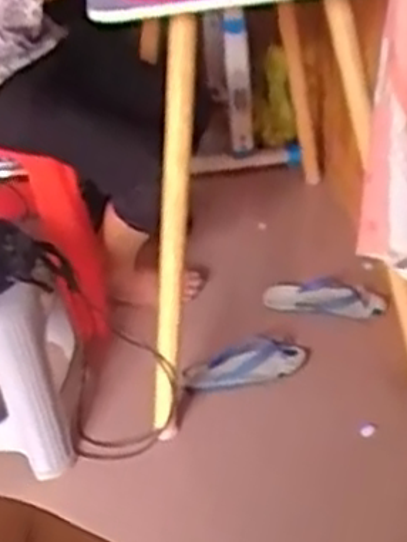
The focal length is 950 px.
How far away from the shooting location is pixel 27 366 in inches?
58.77

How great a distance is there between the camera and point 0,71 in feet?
5.163

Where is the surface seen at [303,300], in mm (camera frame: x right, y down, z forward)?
(208, 63, 1969)

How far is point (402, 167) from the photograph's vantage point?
1.261m

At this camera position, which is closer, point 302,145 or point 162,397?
point 162,397

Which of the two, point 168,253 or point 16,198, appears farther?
point 16,198

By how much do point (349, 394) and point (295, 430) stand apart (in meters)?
0.119

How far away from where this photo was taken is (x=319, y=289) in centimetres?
195.9

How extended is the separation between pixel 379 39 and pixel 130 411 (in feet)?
2.435

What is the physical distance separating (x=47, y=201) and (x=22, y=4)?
441mm

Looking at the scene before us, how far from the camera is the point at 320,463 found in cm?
165.3

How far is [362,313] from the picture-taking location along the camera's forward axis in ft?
6.218

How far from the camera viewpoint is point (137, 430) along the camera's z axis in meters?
1.641

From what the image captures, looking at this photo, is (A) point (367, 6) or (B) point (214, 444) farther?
(B) point (214, 444)

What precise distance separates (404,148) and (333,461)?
0.630 metres

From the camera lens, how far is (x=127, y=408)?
5.359ft

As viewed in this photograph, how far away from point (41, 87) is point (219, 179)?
2.770 ft

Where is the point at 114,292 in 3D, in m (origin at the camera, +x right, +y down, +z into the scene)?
(-0.191, 0.046, 2.030)

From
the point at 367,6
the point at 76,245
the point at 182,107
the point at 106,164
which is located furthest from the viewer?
the point at 76,245

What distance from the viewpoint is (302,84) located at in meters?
2.309

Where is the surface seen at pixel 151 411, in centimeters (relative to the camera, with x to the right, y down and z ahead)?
(-8.9, 24.1, 160.8)

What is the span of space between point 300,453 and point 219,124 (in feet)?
3.982

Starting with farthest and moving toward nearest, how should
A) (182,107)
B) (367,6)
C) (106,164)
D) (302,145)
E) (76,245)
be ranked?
1. (302,145)
2. (76,245)
3. (106,164)
4. (182,107)
5. (367,6)
